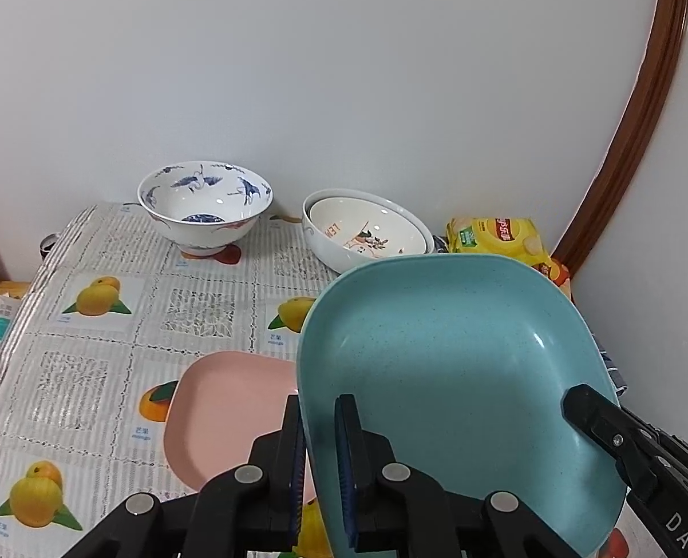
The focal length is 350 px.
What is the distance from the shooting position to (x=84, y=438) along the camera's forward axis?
0.726 feet

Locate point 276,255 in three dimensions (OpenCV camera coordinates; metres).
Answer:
(-0.095, -0.034, 0.493)

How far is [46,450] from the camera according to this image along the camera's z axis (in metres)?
0.20

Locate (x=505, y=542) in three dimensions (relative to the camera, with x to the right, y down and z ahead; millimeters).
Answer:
(34, 51, 50)

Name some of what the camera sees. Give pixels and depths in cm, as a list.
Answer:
- teal plate [451,377]: 15.2 cm
- table [96,377]: 27.0 cm
- blue-patterned bowl [205,211]: 49.6 cm

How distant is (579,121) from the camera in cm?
54.4

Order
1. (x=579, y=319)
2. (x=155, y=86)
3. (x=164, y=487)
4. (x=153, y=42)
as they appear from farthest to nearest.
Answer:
(x=155, y=86)
(x=153, y=42)
(x=164, y=487)
(x=579, y=319)

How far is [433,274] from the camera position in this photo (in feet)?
0.53

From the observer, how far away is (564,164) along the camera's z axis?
1.997ft

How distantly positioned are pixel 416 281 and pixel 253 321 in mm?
261

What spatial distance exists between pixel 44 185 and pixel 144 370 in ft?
1.44

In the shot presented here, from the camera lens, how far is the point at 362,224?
57.8 cm

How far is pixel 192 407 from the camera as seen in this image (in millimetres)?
277

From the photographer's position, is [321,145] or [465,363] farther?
[321,145]

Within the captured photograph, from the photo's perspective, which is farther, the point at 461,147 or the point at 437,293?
the point at 461,147

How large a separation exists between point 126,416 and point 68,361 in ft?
0.31

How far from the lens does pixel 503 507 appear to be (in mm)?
60

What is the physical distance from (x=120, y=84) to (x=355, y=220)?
0.44 m
